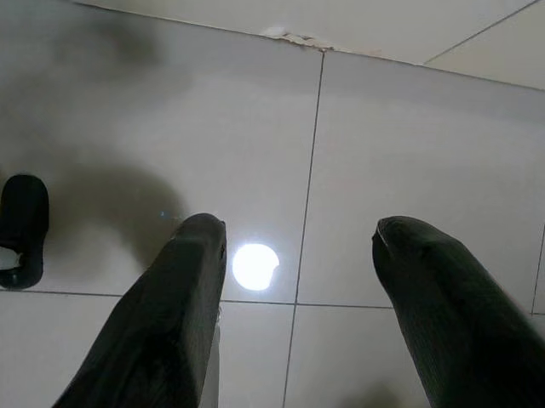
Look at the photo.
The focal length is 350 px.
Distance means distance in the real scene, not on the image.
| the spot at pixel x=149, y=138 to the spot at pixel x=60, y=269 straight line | 29.1 centimeters |
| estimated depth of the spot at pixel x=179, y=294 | 6.2 centimeters |
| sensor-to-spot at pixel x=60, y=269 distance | 63.2 centimeters |
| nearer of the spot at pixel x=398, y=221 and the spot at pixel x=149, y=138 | the spot at pixel x=398, y=221 |
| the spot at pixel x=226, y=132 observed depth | 66.6 centimeters |
